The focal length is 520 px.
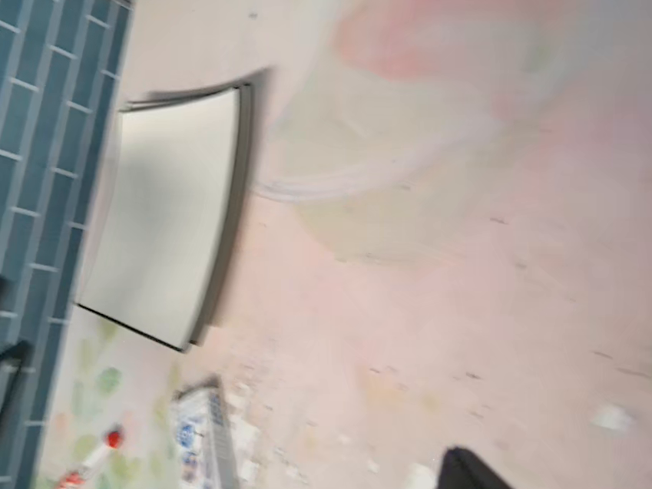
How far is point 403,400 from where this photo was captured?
0.340 meters

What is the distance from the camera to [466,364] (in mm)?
322

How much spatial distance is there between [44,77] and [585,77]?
62.7cm

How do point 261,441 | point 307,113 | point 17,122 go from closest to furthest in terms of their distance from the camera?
point 261,441
point 307,113
point 17,122

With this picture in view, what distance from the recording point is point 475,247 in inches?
12.93

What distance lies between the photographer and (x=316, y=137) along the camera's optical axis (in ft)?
1.370

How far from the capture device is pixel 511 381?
30.7 centimetres

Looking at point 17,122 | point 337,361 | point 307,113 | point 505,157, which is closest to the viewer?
point 505,157

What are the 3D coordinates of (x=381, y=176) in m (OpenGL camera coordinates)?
(0.035, 0.045, -0.375)

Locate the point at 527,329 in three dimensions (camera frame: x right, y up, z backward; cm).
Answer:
(9.9, -3.9, -30.6)

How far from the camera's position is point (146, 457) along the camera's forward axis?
1.569ft

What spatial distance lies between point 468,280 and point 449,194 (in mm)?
50

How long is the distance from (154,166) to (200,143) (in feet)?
0.242

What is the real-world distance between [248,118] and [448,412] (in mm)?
276

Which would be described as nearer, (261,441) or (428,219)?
(428,219)

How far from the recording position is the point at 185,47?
0.567 m

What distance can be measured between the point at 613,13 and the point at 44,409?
0.707 meters

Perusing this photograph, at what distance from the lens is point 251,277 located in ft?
1.433

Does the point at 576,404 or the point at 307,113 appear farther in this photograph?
the point at 307,113

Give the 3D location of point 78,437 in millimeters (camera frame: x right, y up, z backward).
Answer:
(-277, -203, -559)

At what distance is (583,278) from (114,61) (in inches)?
26.23

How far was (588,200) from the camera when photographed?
0.979 ft

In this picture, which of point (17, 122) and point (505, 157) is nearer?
point (505, 157)
